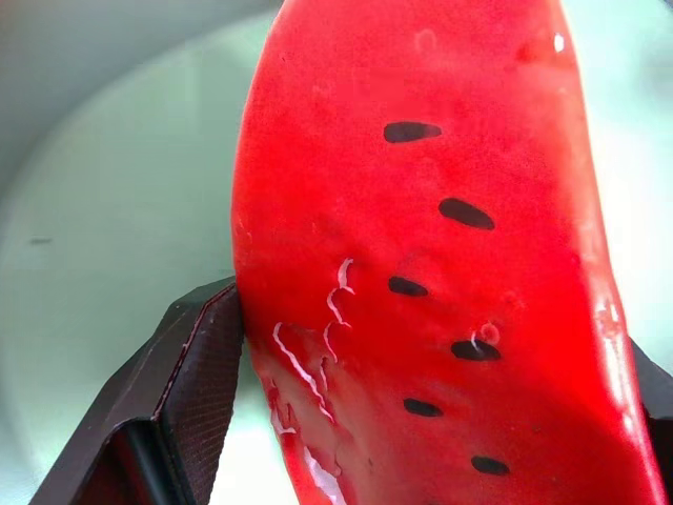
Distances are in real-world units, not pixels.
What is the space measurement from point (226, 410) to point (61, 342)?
43mm

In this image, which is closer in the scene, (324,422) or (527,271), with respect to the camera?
(527,271)

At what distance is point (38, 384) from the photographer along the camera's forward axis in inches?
3.58

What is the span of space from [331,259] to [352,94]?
0.086 ft

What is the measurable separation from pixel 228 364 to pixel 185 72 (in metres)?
0.075

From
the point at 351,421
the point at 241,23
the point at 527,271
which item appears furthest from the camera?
the point at 241,23

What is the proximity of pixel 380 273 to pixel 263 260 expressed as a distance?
2.6 centimetres

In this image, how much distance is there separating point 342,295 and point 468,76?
0.038m

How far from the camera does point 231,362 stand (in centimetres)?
8.6

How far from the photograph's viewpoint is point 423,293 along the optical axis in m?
0.061

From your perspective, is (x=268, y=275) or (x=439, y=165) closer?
(x=439, y=165)

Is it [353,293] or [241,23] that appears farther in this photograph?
[241,23]

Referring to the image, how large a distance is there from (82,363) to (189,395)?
43 mm

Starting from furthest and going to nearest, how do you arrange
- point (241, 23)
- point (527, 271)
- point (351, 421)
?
point (241, 23) → point (351, 421) → point (527, 271)

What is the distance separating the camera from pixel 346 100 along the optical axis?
0.208 feet

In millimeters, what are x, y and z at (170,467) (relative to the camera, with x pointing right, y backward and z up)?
(-25, -63, -32)

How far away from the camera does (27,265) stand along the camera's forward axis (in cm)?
9.1

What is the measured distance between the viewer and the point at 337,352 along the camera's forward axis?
0.240ft

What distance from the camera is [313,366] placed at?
0.260 ft

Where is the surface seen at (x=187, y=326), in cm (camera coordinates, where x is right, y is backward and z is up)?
(-2.6, -7.1, -1.2)

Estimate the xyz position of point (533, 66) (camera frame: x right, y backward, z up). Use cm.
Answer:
(2.6, -5.3, 2.5)

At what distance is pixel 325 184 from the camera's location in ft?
0.220

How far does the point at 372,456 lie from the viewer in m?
0.074
